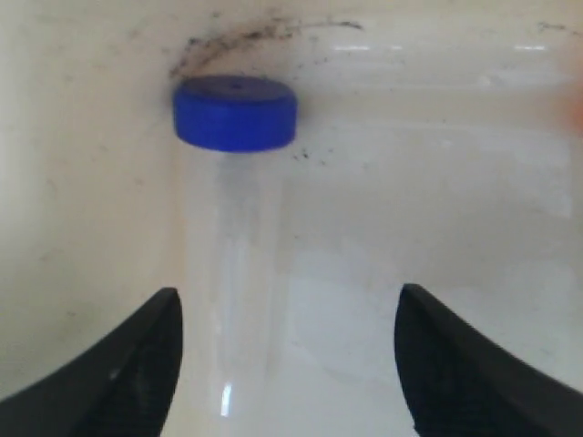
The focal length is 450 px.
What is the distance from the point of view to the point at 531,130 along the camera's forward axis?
0.119m

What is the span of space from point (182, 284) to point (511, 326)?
0.346 feet

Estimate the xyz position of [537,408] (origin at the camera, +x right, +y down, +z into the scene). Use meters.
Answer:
(0.036, 0.030, 0.066)

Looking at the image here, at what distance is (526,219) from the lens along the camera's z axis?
0.412ft

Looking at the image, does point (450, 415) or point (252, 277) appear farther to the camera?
point (252, 277)

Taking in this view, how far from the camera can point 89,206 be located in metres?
0.109

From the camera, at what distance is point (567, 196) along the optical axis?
0.397 ft

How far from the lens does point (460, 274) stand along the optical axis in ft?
0.444

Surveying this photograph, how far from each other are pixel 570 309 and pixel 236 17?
0.400 feet

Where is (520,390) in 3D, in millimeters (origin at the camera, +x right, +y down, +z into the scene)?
(37, 30, 72)

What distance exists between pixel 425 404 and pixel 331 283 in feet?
0.188

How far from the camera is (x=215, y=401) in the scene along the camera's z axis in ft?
0.570

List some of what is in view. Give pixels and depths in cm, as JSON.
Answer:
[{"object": "blue cap", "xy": [236, 112], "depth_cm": 11.0}]

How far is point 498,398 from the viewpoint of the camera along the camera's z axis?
6.9cm

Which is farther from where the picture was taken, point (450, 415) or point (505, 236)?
point (505, 236)

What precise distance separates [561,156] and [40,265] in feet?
0.424

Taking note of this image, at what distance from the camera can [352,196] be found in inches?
5.42

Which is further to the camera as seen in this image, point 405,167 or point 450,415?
point 405,167
